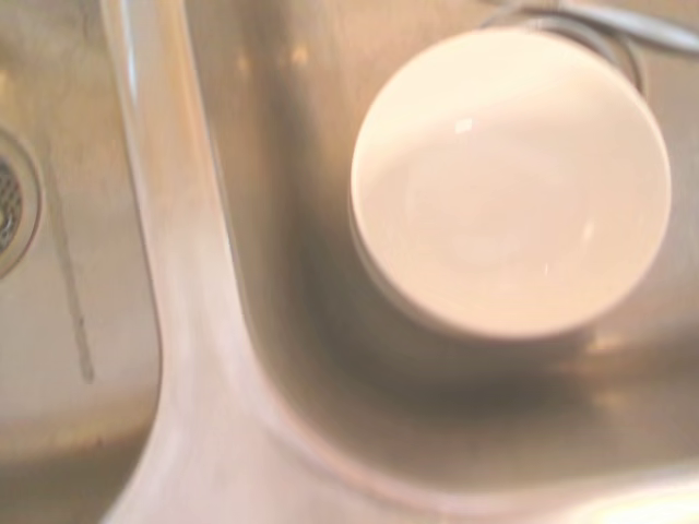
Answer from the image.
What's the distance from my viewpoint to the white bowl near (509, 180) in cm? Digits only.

31.3

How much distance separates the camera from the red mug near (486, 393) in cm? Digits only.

not in frame

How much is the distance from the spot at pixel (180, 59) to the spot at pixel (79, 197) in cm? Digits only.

21.2

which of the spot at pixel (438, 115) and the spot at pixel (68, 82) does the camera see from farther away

spot at pixel (68, 82)

